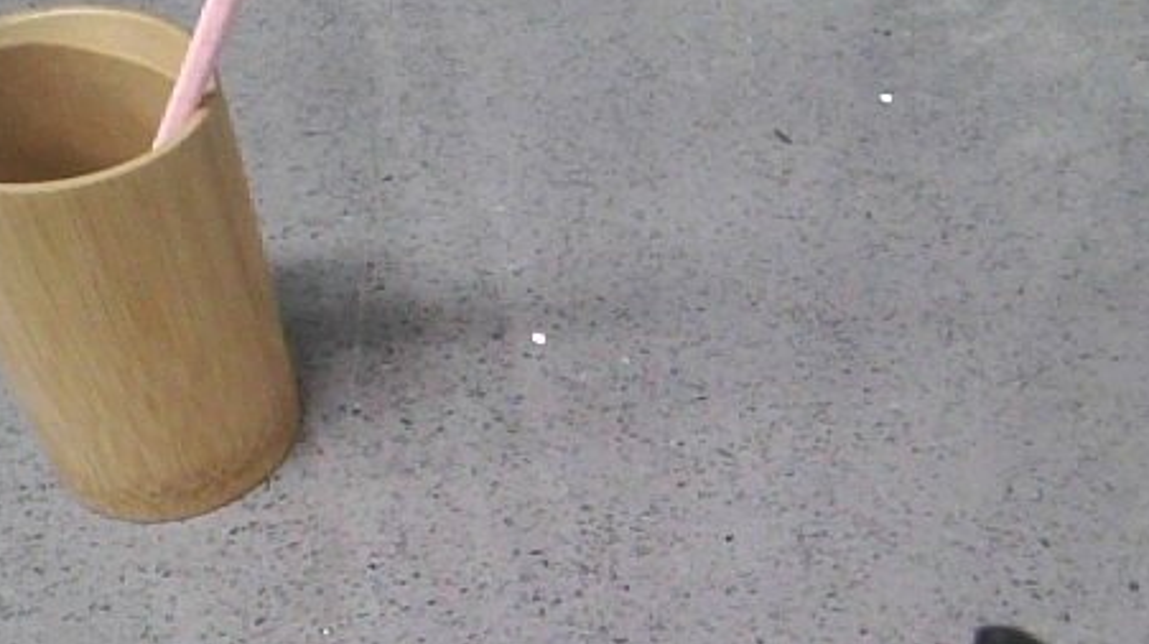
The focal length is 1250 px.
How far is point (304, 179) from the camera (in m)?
0.496
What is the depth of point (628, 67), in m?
0.549
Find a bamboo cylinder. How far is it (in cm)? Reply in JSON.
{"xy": [105, 255], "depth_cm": 30.3}
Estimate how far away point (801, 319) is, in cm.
44.6
